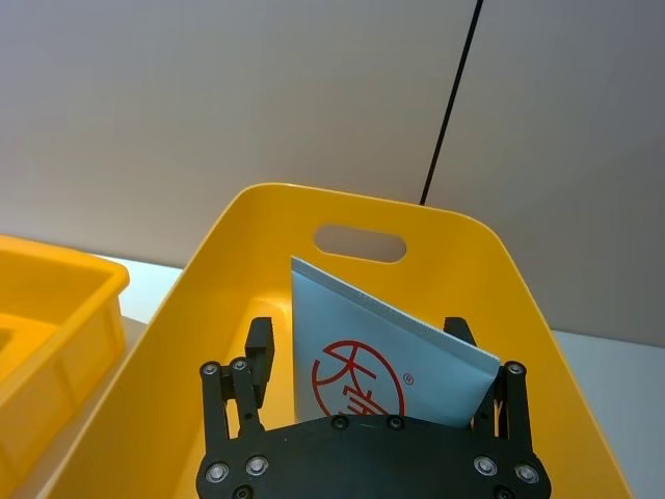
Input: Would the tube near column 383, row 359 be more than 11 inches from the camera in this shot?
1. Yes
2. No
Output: 2. No
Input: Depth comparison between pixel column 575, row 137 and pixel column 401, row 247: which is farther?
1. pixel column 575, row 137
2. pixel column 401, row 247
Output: 2. pixel column 401, row 247
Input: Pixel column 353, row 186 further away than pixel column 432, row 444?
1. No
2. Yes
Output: 2. Yes
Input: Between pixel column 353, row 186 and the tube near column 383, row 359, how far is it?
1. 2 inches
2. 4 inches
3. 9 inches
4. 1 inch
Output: 3. 9 inches
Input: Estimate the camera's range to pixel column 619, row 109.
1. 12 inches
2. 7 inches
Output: 1. 12 inches
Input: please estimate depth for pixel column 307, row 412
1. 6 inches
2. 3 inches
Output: 1. 6 inches
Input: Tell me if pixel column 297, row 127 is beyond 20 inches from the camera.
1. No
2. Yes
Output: 1. No
